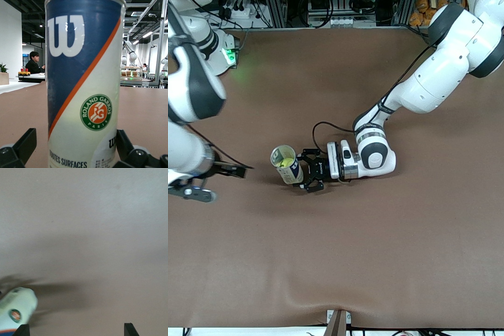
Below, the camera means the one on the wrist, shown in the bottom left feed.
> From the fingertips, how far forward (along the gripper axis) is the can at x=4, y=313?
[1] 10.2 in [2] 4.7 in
2
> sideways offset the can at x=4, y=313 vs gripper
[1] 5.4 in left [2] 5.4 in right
1
